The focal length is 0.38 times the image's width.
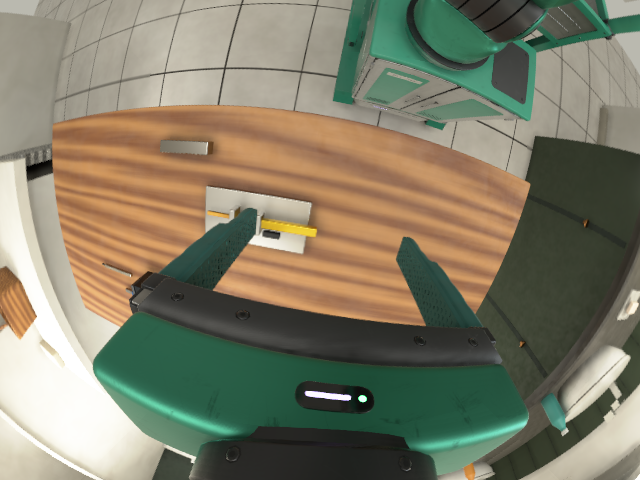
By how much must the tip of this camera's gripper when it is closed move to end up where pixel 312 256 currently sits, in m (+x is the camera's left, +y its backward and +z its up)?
(0.022, -0.252, -0.036)

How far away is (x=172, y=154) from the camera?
1.279 feet

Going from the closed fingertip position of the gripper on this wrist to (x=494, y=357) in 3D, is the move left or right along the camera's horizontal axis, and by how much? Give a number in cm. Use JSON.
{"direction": "right", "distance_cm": 5.6}

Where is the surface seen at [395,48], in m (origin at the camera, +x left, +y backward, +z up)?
(-0.141, -0.334, 0.357)

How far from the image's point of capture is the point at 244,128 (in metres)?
0.37

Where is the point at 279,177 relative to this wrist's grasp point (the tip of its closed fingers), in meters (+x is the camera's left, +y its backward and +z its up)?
(0.078, -0.195, 0.104)

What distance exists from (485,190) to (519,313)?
116.2cm

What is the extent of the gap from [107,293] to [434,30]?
106.1 cm

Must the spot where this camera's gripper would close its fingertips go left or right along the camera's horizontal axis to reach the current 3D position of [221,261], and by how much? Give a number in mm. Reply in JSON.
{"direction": "left", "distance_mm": 67}

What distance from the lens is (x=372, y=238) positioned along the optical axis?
0.44m

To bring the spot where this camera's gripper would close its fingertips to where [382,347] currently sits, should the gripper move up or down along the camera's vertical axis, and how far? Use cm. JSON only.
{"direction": "down", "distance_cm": 3.7}

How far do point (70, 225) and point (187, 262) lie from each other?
0.81 meters

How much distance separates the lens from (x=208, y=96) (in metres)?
1.04

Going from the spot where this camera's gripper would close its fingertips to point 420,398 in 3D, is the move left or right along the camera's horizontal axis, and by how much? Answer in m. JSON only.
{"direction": "right", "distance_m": 0.018}

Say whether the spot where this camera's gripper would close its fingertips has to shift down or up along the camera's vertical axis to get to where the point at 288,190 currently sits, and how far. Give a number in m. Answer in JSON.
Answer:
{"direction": "up", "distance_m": 0.082}

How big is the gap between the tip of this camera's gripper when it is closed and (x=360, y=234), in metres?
0.24

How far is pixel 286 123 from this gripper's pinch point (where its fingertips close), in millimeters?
255

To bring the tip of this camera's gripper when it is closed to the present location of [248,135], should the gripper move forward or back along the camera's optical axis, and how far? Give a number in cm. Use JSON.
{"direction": "forward", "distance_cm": 16.8}

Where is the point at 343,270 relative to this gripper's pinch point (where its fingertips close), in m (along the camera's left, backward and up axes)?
(-0.038, -0.260, -0.064)

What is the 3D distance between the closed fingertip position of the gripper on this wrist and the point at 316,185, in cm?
21.7
